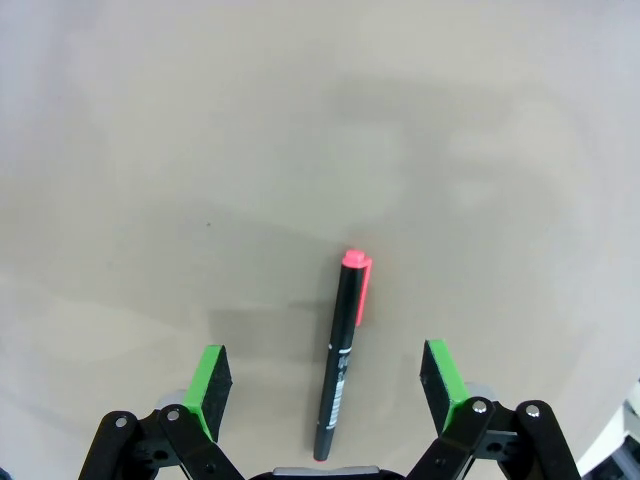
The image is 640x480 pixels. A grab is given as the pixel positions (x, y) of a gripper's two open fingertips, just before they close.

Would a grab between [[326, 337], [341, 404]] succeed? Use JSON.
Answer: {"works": false, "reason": "too_narrow"}

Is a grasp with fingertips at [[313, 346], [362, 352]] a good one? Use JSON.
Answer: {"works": true}

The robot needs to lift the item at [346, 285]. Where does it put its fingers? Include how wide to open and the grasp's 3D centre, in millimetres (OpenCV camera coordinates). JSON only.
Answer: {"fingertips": [[303, 367], [365, 373]], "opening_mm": 32, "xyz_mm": [8, 63, 181]}

